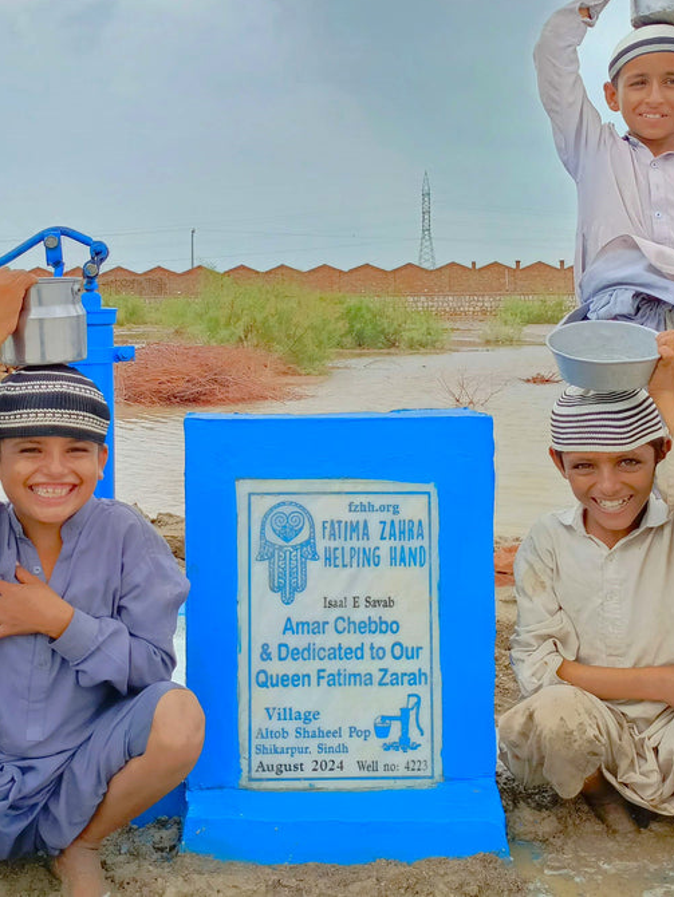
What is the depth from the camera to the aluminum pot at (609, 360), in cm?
260.9
